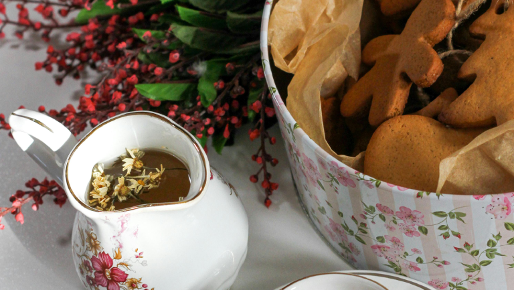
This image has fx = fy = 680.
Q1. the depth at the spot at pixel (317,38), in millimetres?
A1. about 362 millimetres

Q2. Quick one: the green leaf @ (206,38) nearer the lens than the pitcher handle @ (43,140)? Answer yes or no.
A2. no

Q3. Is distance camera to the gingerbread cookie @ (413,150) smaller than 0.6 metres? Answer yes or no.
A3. yes

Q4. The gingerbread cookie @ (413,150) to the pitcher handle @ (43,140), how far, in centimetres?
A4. about 17.6 centimetres

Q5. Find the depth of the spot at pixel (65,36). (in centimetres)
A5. about 51.7 centimetres

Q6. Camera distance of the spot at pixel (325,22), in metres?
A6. about 0.378 metres

